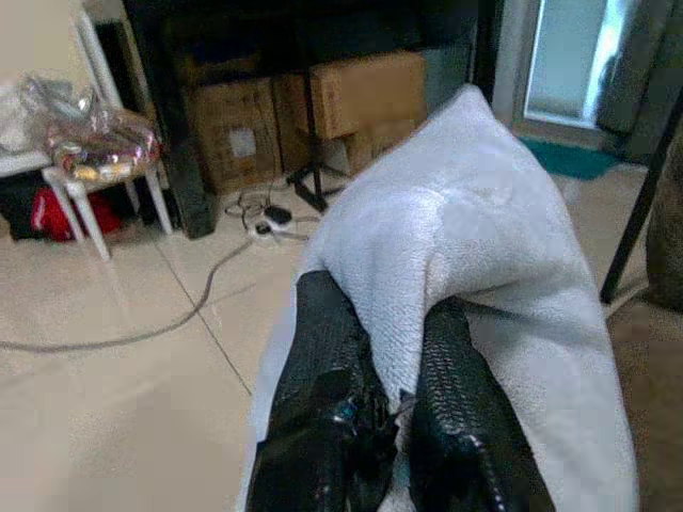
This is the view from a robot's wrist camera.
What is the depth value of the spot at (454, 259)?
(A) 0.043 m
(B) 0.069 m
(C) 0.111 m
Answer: B
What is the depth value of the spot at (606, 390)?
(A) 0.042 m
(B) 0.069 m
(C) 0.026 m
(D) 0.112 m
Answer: D
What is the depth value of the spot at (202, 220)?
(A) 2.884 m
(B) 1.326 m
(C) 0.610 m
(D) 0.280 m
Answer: B
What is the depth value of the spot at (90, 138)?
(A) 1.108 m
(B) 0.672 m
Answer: A
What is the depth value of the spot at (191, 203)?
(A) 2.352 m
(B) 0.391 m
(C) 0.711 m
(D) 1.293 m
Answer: D
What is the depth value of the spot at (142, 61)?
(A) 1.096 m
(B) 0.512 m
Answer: A
